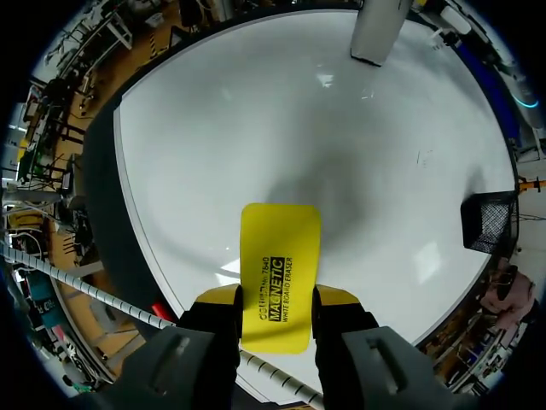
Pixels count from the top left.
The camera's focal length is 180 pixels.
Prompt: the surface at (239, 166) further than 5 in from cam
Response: yes

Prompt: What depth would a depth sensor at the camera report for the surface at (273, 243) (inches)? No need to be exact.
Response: 4 in

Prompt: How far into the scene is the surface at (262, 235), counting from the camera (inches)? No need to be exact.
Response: 4 in

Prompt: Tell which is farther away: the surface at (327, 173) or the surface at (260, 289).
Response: the surface at (327, 173)

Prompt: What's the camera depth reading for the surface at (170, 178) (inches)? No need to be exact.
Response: 7 in

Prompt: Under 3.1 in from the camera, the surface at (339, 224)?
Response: no

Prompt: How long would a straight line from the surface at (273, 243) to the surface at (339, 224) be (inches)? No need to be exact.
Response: 3 in

